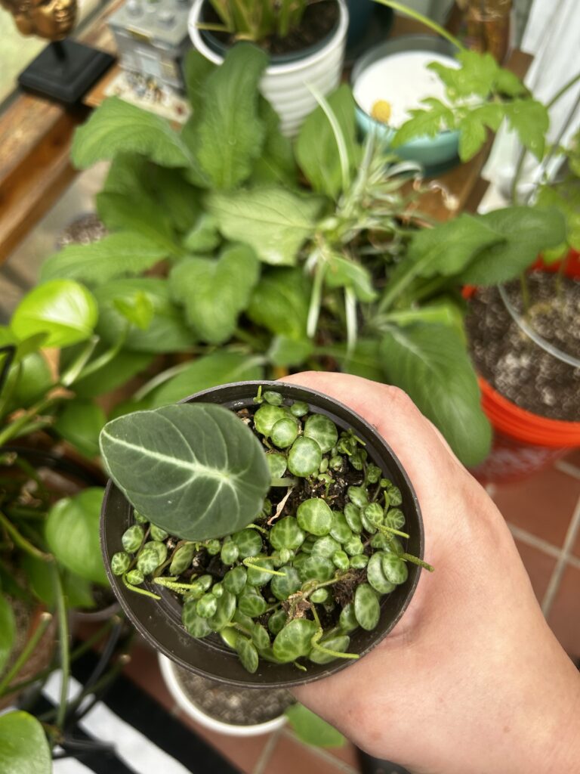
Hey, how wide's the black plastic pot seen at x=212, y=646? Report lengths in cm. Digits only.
9.0
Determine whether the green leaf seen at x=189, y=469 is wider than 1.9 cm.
yes
